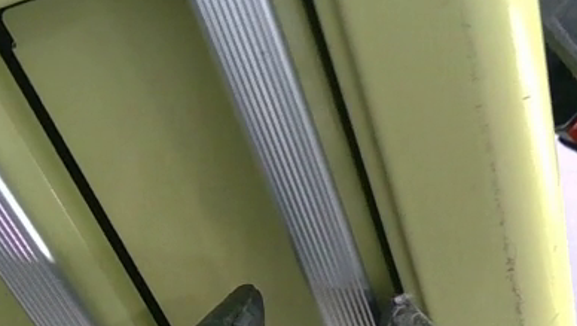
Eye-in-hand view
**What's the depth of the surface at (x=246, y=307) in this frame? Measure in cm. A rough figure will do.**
~13 cm

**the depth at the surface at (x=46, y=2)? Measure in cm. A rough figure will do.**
~12 cm

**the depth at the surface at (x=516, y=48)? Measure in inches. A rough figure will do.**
~4 in

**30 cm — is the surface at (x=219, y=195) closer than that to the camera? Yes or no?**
Yes

